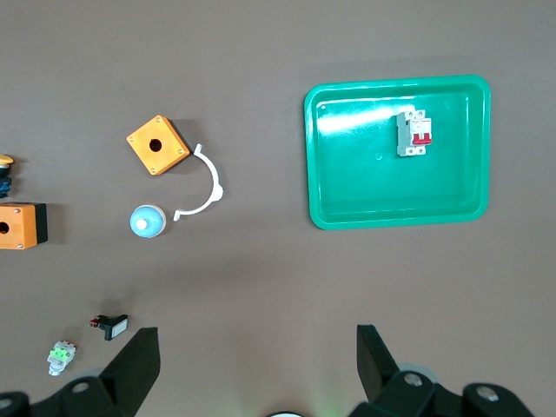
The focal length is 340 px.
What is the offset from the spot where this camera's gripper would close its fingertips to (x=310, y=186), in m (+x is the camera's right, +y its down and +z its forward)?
(0.067, -0.103, 0.455)

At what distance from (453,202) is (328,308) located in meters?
0.32

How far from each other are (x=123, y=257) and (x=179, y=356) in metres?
0.24

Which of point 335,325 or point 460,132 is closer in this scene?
point 460,132

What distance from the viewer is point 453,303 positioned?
67.5 centimetres

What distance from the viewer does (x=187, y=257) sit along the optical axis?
2.182 feet

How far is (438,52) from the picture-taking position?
606 millimetres

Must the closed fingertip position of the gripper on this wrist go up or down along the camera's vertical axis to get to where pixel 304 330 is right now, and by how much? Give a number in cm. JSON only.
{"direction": "down", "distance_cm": 18.7}

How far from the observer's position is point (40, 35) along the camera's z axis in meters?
0.61

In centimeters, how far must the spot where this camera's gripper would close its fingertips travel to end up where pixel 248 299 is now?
53.0

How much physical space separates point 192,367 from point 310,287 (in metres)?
0.30

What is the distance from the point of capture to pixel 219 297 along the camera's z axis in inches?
26.63

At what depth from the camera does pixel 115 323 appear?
25.61 inches

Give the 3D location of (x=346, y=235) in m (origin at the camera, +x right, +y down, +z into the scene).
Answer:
(0.129, 0.051, 0.656)

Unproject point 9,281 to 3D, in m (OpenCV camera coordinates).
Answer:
(-0.549, 0.144, 0.674)

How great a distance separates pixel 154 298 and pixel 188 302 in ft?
0.23

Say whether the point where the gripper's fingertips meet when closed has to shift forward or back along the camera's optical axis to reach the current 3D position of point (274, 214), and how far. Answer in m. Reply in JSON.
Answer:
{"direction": "forward", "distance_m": 0.487}

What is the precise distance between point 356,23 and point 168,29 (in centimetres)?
34.0

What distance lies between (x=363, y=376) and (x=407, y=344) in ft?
2.08

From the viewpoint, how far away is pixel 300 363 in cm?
69.6

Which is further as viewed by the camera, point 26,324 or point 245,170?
point 26,324

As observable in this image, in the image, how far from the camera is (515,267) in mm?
663

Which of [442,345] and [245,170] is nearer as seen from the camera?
[245,170]

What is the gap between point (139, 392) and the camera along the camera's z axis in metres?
0.13

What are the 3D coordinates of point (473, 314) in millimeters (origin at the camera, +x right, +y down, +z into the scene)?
(394, 212, 678)
